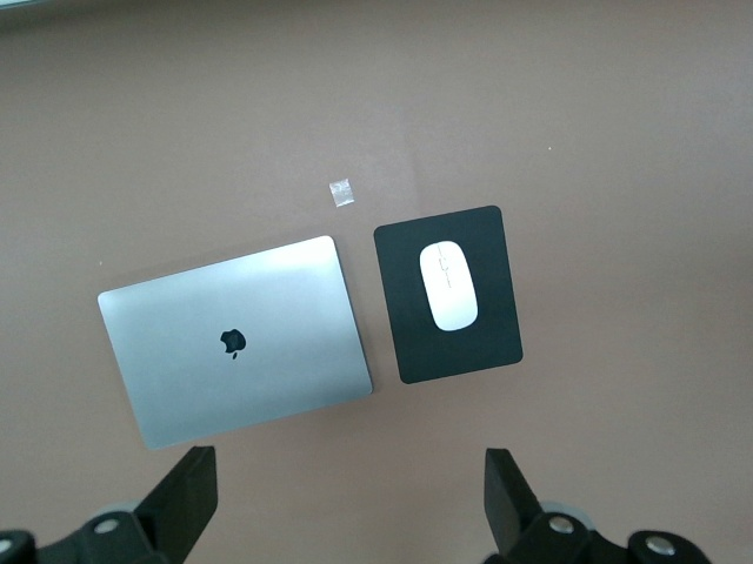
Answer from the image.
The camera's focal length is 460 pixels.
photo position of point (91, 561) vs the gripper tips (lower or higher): Lower
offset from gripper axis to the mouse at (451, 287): Right: 9.9 centimeters, up: 2.5 centimeters
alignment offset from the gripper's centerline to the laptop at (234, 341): Left: 17.2 centimeters, down: 4.1 centimeters
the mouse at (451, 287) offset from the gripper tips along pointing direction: 41.8 centimeters
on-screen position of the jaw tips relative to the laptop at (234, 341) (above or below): Below
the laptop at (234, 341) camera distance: 56.9 centimeters
